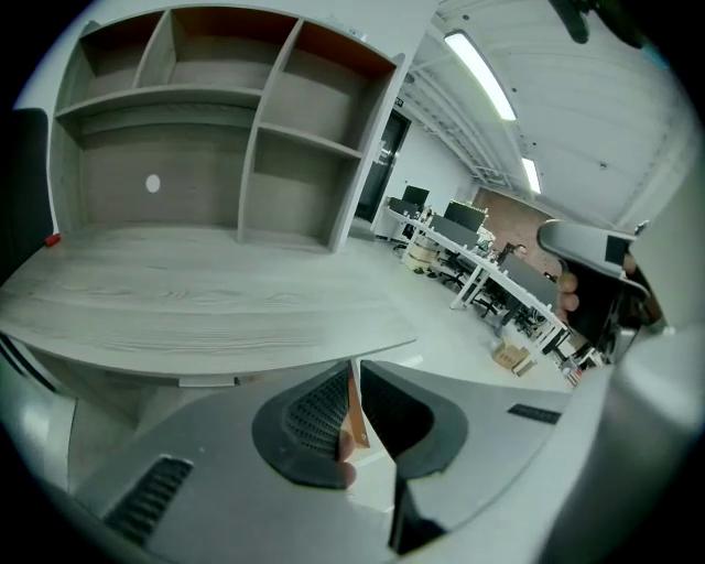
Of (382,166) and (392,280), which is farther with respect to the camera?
(382,166)

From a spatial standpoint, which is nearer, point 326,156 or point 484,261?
point 326,156

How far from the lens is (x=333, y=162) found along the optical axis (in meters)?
0.433

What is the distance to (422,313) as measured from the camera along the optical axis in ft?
5.869

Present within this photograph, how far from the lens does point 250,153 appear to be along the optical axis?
0.844ft

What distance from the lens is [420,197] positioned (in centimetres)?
268.2

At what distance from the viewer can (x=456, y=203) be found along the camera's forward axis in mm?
2064

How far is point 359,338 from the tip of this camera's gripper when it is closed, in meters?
0.137

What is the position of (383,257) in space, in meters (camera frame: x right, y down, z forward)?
(0.528, -0.406, 2.918)

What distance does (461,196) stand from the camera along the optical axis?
13.027ft

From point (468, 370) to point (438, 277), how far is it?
6.803 feet

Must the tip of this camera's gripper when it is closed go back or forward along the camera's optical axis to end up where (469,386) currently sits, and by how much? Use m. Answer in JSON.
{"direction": "back", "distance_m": 0.053}

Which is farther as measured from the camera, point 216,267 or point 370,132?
point 370,132

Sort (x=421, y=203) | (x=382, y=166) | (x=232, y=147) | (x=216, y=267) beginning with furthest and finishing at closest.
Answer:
(x=382, y=166)
(x=421, y=203)
(x=232, y=147)
(x=216, y=267)

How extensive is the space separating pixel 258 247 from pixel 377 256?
2.600 meters

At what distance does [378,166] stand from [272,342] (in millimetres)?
3747

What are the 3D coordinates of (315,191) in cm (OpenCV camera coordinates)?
(-11.9, -27.3, 46.8)

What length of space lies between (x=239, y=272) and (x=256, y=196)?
0.885 feet

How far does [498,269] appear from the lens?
1.580 m

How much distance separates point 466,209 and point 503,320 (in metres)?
1.648

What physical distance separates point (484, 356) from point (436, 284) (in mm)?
1412

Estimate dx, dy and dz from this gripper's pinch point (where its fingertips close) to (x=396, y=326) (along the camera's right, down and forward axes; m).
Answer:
(0.068, 0.032, 0.183)

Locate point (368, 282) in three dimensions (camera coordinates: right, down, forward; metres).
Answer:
(0.035, 0.006, 0.403)

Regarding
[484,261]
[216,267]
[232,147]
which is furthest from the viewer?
[484,261]

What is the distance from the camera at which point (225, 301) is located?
208mm

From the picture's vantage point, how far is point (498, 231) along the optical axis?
3576mm

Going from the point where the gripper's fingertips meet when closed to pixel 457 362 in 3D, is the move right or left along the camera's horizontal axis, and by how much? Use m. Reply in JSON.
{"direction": "right", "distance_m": 0.936}
